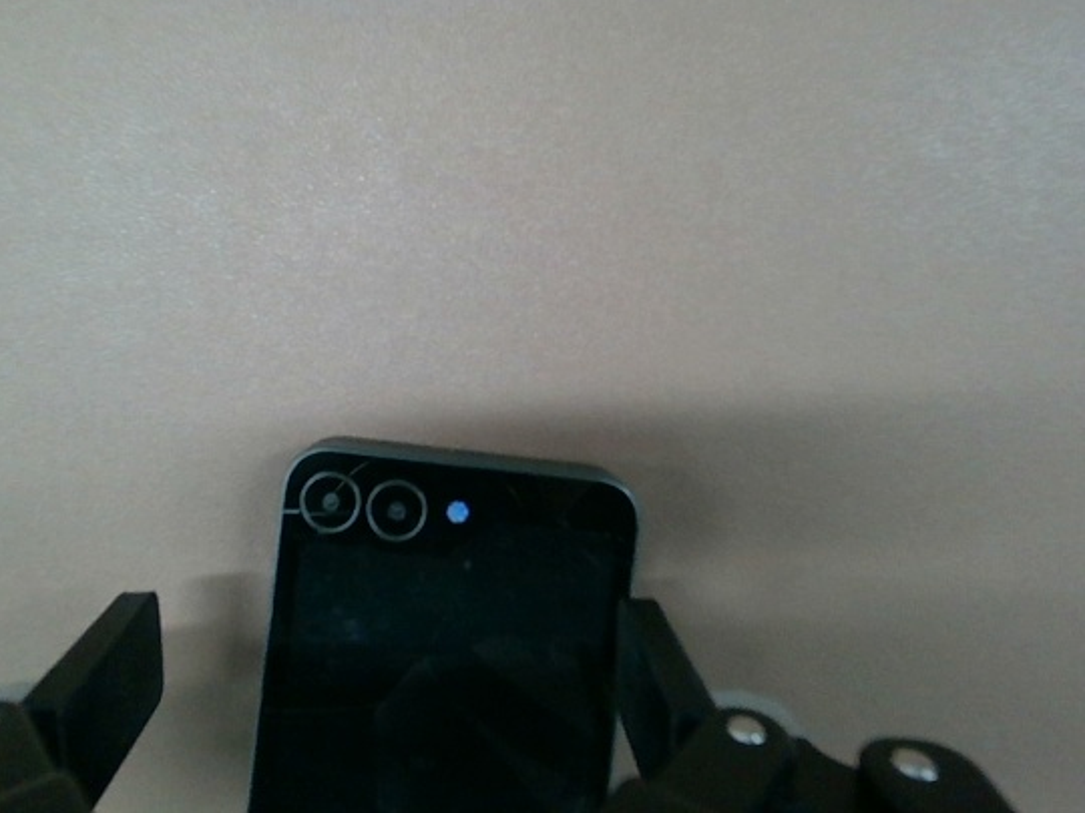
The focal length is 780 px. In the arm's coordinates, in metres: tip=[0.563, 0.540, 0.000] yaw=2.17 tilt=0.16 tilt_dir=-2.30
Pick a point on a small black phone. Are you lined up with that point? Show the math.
Small black phone: pixel (455, 653)
Where the gripper would land: (395, 617)
Error right in the picture ~ 0.012 m
Error up in the picture ~ -0.006 m
Picture right, in the arm's axes = (cos(yaw), sin(yaw)) = (cos(2.17), sin(2.17)) = (-0.564, 0.826)
Picture up, in the arm's axes = (-sin(yaw), cos(yaw)) = (-0.826, -0.564)
Move = error right * picture right + error up * picture up = 0.012 * (-0.564, 0.826) + (-0.006) * (-0.826, -0.564) = (-0.002, 0.013) m
Target = tip + move = (0.563, 0.540) + (-0.002, 0.013) = (0.561, 0.553) m
Length of the move = sqrt((-0.002)**2 + 0.013**2) = 0.013 m
Lined up (within 0.02 m)? 0.013 < 0.02, so yes
